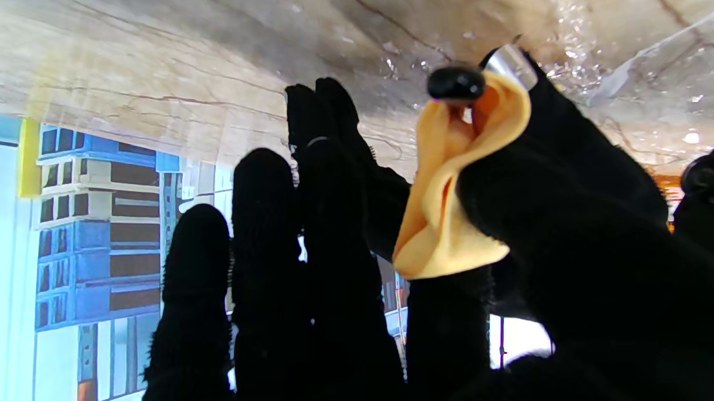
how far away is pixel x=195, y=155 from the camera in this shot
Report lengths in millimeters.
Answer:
362 millimeters
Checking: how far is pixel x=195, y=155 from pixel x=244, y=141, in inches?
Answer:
3.5 inches
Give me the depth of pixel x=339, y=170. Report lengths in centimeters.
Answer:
10.2 centimeters
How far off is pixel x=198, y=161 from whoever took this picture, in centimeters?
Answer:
38.8 centimeters
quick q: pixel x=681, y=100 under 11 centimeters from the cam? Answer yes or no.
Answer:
no
